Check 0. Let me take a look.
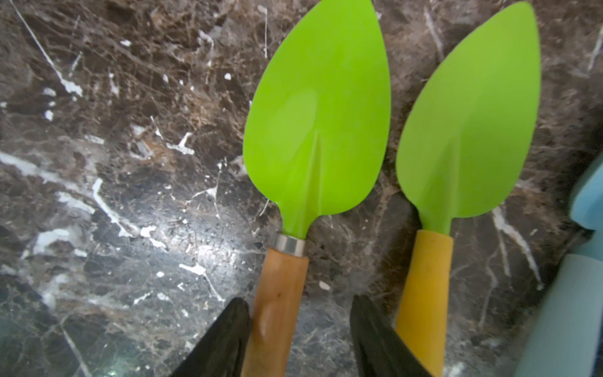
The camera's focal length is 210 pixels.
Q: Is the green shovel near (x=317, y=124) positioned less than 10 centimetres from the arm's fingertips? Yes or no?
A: Yes.
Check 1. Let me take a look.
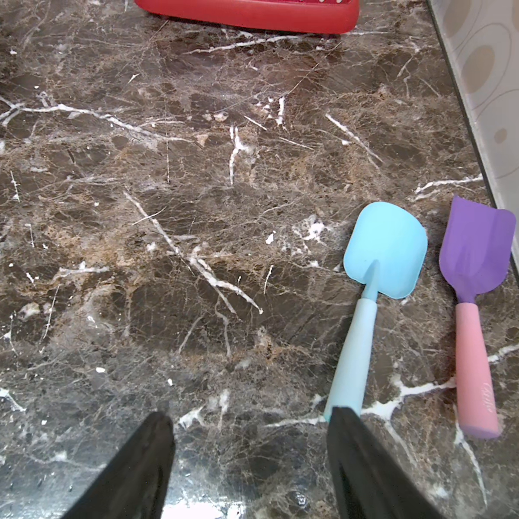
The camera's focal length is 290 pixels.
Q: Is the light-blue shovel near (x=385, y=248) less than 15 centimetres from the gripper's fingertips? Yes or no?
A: No.
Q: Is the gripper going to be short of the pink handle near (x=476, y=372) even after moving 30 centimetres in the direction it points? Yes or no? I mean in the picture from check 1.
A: No.
